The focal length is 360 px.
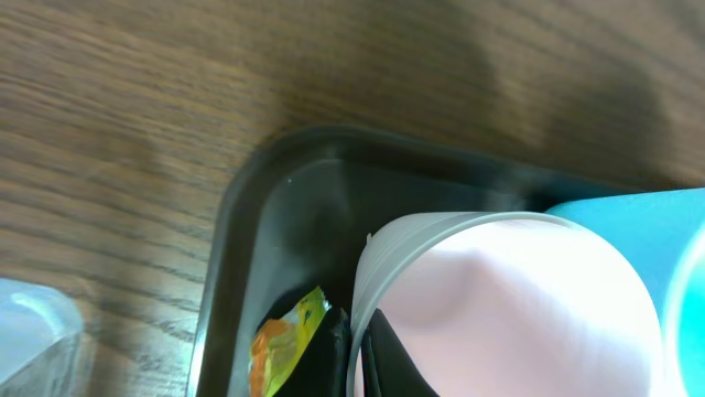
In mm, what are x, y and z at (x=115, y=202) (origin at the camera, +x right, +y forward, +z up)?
(-103, 152, -1)

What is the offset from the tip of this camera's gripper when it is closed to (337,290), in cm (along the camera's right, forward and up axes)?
(-0.7, 7.0, -0.8)

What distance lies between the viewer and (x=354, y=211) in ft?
0.537

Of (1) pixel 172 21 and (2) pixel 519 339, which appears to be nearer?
(2) pixel 519 339

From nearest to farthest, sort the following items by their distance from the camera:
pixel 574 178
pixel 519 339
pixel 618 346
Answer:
pixel 618 346
pixel 519 339
pixel 574 178

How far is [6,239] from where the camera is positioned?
0.147 m

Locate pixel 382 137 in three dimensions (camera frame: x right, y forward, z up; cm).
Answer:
(1.2, 16.2, 2.8)

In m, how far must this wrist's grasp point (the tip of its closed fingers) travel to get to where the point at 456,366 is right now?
0.057

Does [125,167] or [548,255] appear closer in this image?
[548,255]

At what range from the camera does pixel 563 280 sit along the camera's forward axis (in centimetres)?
10.7

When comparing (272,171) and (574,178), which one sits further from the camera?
(574,178)

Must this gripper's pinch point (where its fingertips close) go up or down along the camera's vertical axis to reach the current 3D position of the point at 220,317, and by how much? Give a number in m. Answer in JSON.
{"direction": "down", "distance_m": 0.019}

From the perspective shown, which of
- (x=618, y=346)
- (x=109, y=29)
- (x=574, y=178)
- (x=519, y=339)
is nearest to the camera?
(x=618, y=346)

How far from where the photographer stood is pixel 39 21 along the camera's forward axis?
0.476ft

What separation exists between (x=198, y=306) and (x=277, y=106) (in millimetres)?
95

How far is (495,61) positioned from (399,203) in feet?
0.275

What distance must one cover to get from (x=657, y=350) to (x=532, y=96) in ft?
0.412

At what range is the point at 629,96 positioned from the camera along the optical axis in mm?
184

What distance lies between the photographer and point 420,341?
141 mm

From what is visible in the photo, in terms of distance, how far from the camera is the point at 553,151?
0.586 feet

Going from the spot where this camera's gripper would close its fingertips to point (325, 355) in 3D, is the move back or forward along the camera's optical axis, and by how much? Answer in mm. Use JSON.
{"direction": "back", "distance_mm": 28}

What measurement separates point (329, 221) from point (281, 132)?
0.147ft

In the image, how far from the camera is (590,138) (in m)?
0.182

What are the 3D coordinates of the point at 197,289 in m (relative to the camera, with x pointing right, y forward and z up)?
(-0.070, 0.158, -0.040)

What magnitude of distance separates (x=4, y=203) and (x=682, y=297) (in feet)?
0.780

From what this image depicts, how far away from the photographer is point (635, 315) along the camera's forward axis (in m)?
0.091

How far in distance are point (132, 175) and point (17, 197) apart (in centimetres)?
4.6
